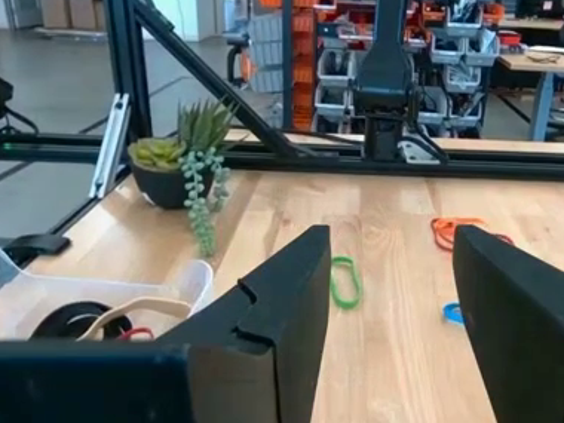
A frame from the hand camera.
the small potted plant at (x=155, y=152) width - 56 mm
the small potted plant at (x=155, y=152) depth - 547 mm
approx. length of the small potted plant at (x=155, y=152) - 80 mm
